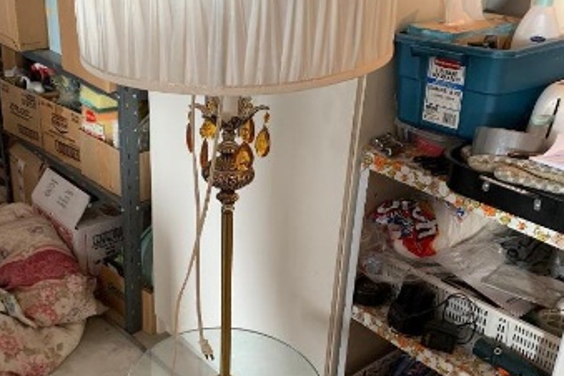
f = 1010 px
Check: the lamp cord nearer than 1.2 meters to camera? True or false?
False
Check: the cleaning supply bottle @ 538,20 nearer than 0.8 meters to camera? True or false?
False
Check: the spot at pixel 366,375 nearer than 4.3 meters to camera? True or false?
True
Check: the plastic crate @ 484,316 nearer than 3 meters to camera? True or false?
True
